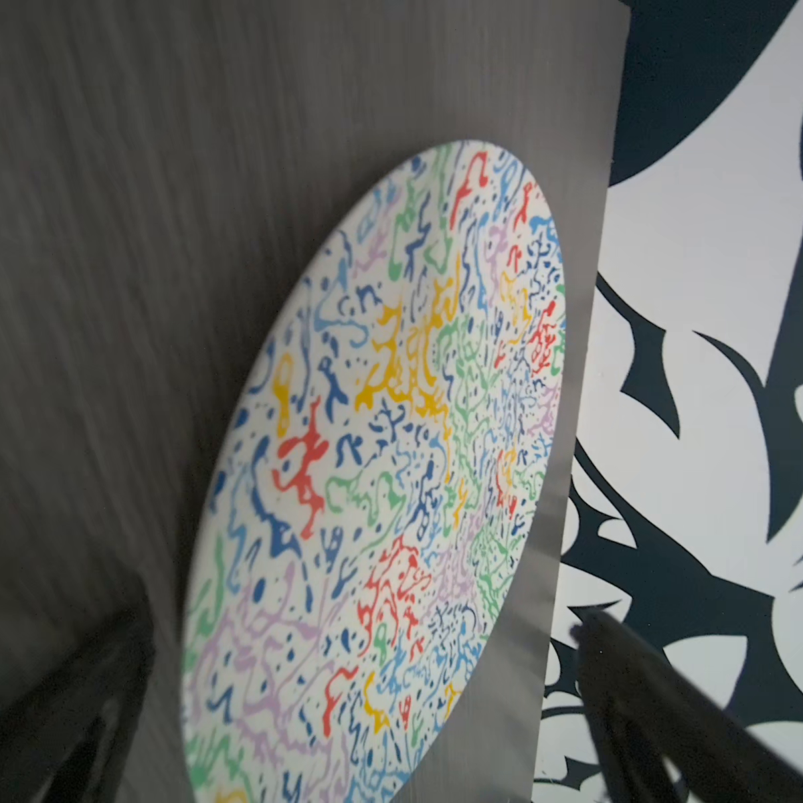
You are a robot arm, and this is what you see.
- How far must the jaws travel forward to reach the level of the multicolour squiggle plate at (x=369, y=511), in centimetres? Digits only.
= 5.7
